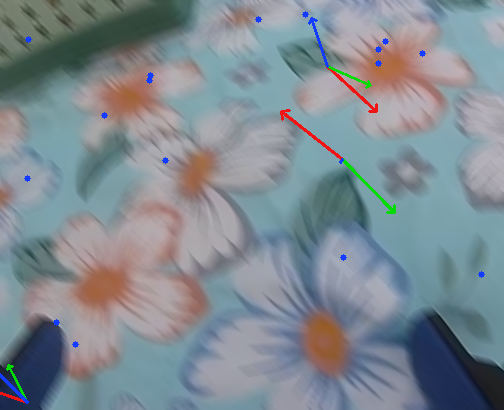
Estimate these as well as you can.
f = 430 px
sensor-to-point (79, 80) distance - 22.7 cm
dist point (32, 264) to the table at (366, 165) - 13.2 cm
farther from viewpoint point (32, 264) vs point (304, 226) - point (32, 264)
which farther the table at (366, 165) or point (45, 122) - point (45, 122)
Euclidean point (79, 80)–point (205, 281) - 16.1 cm
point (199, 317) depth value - 12.3 cm
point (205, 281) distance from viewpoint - 13.0 cm
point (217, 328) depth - 11.9 cm
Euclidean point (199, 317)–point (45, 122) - 15.0 cm
